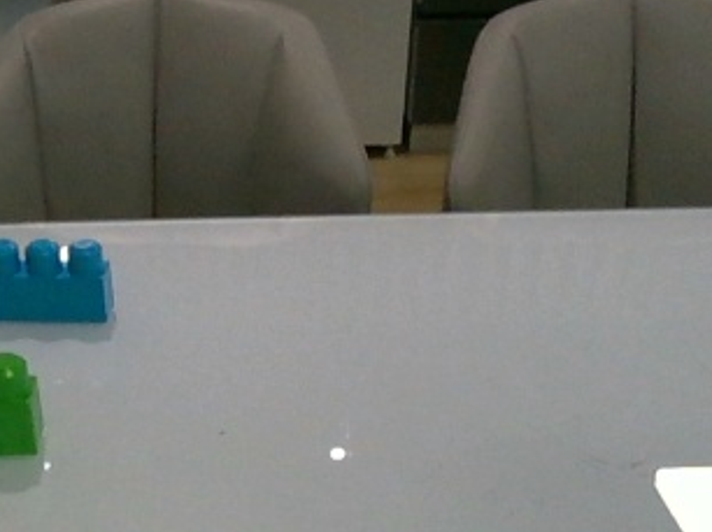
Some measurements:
Find the depth of the surface at column 534, row 124. I need it in centimeters. Don't use digits.
One hundred seven centimetres

Check whether the distance from the camera to the surface at column 559, row 91 exceeds 200 centimetres. (yes/no)
No

Is the surface at column 189, row 207 nearer to the point the photo was taken from than the surface at column 203, row 516? (yes/no)
No

How far is the surface at column 152, row 89 from me, looking through this camera, in centimeters? Don't use digits.
One hundred five centimetres

